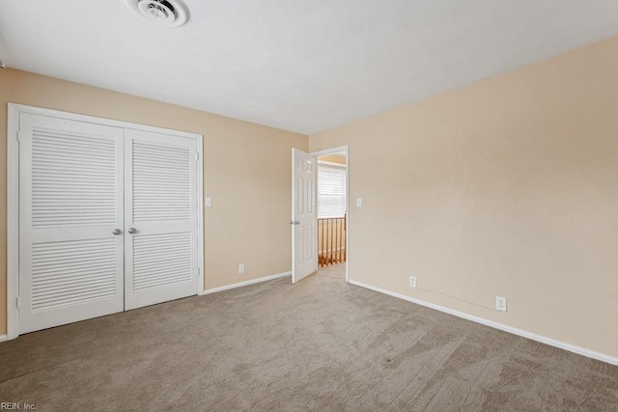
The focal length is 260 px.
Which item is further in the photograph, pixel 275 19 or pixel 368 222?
pixel 368 222

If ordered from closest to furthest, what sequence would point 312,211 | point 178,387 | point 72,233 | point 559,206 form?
point 178,387 → point 559,206 → point 72,233 → point 312,211

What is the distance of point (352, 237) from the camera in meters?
3.82

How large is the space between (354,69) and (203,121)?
2052mm

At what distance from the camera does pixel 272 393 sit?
5.41 feet

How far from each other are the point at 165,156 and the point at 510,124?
3586 mm

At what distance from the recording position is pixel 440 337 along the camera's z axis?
231cm

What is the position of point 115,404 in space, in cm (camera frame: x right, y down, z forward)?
(-115, 118, 156)

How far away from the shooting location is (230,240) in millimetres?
3629

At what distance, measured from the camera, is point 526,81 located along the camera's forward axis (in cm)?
227

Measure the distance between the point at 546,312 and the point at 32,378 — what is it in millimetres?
3905

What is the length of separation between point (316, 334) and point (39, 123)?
320cm

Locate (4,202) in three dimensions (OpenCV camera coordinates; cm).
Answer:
(-264, -3, 226)

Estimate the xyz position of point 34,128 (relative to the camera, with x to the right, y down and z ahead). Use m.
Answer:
(-2.50, -0.70, 2.38)

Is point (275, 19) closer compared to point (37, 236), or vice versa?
point (275, 19)

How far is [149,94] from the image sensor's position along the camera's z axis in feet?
9.30

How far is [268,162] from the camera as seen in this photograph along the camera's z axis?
158 inches

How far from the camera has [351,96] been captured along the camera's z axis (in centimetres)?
292

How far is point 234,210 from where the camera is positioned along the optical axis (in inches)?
144

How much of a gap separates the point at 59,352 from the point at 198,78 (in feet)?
8.51

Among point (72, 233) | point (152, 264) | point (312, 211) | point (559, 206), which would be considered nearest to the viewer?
point (559, 206)

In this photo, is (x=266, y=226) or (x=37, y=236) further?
(x=266, y=226)

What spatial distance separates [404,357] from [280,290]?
73.9 inches
